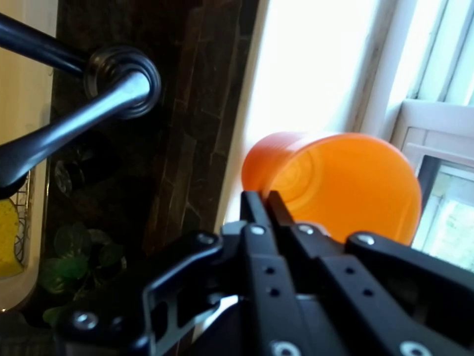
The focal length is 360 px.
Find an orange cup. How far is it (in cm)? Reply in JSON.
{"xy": [340, 176], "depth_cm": 20.5}
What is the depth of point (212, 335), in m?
0.08
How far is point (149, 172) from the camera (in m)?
0.52
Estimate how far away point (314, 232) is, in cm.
12.8
